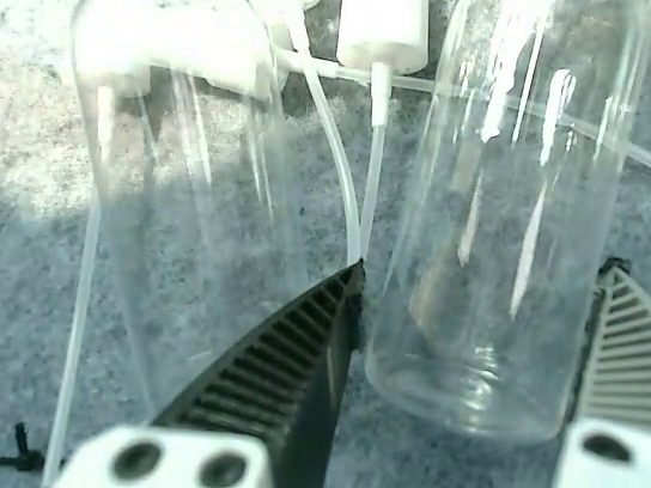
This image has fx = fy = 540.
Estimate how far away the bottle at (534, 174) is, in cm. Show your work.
Real span ≈ 4.9 cm
Opposite edges: (420, 149), (615, 192)
Apparent span = √((615 - 420)² + (192 - 149)²) = 200 px
Depth = focal length · real span / apparent span = 540 · 4.9 / 200 = 13.2 cm
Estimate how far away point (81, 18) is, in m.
0.15
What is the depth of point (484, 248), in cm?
13.2
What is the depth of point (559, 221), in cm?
12.9
